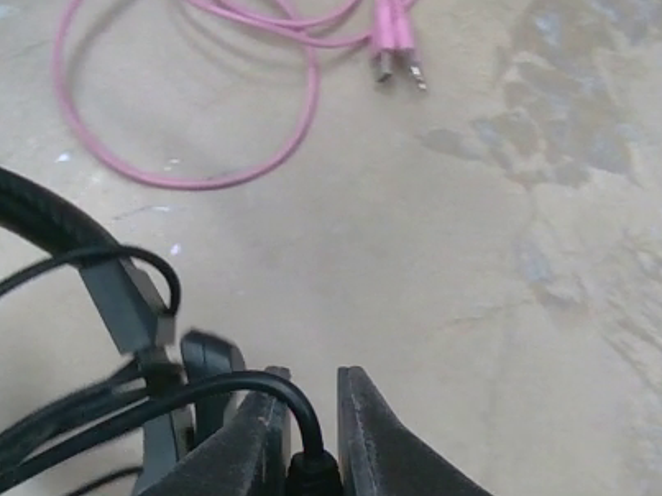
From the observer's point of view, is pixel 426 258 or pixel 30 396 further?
pixel 426 258

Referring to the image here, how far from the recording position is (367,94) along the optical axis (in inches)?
15.02

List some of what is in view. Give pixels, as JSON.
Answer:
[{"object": "pink cable", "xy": [188, 150]}]

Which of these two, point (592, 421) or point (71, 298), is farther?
point (592, 421)

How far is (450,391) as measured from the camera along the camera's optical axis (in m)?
0.360

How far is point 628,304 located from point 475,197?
0.328ft

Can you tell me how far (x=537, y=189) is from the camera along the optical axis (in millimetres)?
385

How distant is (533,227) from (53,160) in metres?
0.247

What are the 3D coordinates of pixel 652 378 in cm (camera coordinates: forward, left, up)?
(37.5, -17.1, -6.9)

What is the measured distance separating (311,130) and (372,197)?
1.84 inches

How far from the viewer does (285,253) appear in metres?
0.361

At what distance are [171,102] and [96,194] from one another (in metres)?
0.060

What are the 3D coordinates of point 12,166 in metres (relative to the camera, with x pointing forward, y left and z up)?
(0.352, 0.157, 0.040)

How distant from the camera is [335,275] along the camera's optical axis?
0.363m

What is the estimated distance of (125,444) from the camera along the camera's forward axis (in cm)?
33.5

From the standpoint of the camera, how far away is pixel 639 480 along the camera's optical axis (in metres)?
0.364

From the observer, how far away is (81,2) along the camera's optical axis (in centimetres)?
37.1

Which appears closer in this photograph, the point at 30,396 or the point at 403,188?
the point at 30,396
